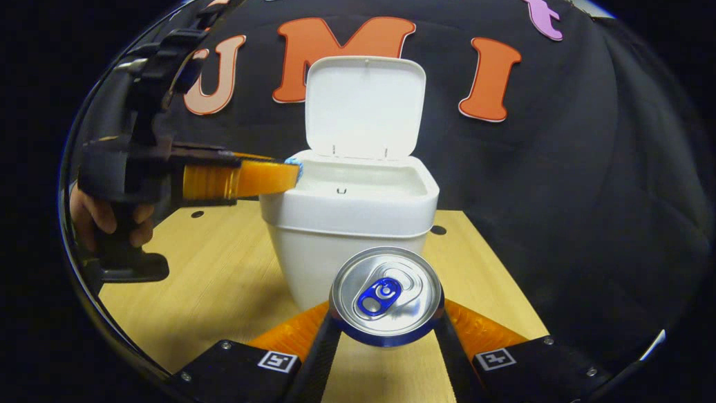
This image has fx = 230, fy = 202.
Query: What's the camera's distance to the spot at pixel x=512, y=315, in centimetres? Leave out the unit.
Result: 30.1
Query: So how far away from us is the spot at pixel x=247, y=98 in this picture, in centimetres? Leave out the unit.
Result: 49.0
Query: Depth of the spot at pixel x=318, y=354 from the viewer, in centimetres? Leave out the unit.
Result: 7.7
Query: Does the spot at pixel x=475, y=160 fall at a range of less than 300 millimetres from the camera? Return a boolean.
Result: false
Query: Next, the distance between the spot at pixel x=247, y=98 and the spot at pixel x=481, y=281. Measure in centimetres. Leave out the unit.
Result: 78.5
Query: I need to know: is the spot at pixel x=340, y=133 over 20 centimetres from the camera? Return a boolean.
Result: true
